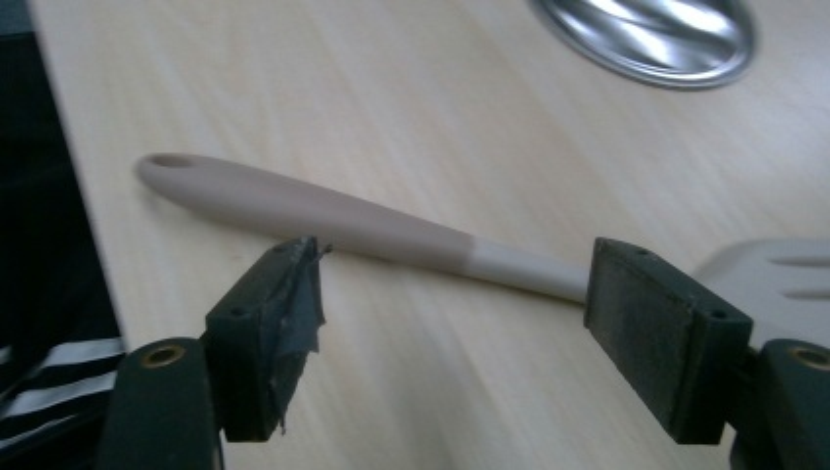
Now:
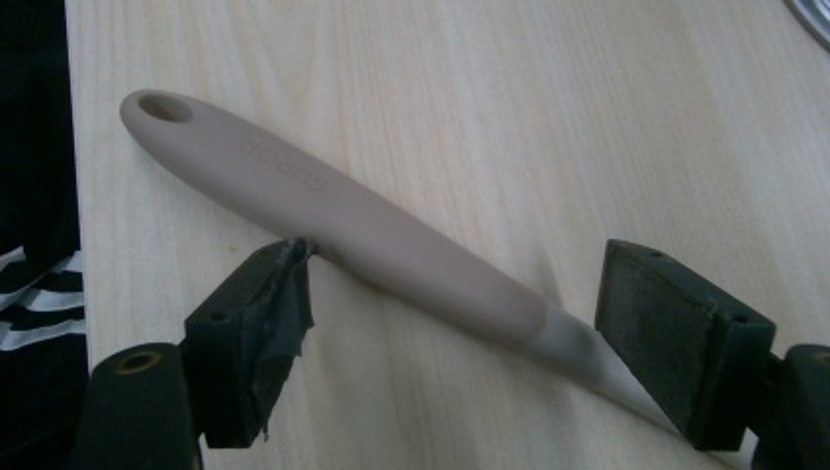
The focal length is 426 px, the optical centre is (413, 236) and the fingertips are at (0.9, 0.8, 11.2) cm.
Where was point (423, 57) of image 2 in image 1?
[345, 109]
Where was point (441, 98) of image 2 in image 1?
[364, 132]
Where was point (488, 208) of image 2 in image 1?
[418, 193]
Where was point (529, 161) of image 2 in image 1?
[435, 159]
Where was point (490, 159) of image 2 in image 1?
[408, 162]
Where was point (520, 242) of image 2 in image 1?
[444, 210]
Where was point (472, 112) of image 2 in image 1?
[388, 137]
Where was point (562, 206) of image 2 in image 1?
[466, 183]
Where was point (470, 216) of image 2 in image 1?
[406, 200]
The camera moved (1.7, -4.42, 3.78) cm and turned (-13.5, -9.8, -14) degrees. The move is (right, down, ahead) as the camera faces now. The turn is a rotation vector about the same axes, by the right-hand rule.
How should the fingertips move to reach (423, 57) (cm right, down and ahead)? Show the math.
Same point in image 1: (345, 109)
Lens distortion: small
With the camera's turn undone = (345, 109) rotated by (13.5, 9.8, 14) degrees = (464, -14)
Parallax in y = -14 − 57 = -71 px
Pixels from centre = -14 − 236 = -250 px
Depth = (focal length × move down − pixels from centre × move ahead) / parallax = (426 × (-4.42) − (-250) × 3.78) / (-71) = (-1882.92 − (-945)) / (-71) = -937.92 / (-71) = 13.2 cm
Right of the camera = (x − centre x) × depth / focal length = (423 − 413) × 13.2 / 426 = 0.3 cm
Down from the camera = (y − centre y) × depth / focal length = (57 − 236) × 13.2 / 426 = -5.5 cm
Offset = (right, down, depth) − fingertips = (0.3, -5.5, 13.2) − (0.9, 0.8, 11.2) = (-0.6, -6.3, 2.0) cm
Is that point where the fingertips would close? no
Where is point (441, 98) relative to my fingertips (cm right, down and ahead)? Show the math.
Same point in image 1: (364, 132)
Lens distortion: small
With the camera's turn undone = (364, 132) rotated by (13.5, 9.8, 14) degrees = (478, 17)
Parallax in y = 17 − 98 = -81 px
Pixels from centre = 17 − 236 = -219 px
Depth = (focal length × move down − pixels from centre × move ahead) / parallax = (426 × (-4.42) − (-219) × 3.78) / (-81) = (-1882.92 − (-827.82)) / (-81) = -1055.1 / (-81) = 13.0 cm
Right of the camera = (x − centre x) × depth / focal length = (441 − 413) × 13.0 / 426 = 0.9 cm
Down from the camera = (y − centre y) × depth / focal length = (98 − 236) × 13.0 / 426 = -4.2 cm
Offset = (right, down, depth) − fingertips = (0.9, -4.2, 13.0) − (0.9, 0.8, 11.2) = (0.0, -5.0, 1.8) cm
Is that point where the fingertips would close? no
